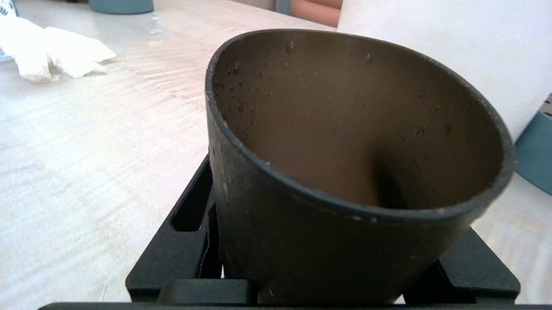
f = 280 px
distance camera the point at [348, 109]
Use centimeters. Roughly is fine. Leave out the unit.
12
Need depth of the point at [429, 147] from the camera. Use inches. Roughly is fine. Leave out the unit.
4
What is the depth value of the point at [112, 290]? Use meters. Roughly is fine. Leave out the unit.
0.14
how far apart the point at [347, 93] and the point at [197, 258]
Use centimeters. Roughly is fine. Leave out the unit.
8
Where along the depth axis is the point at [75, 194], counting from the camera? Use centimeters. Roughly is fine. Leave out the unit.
19
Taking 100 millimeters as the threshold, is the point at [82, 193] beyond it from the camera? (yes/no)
Yes
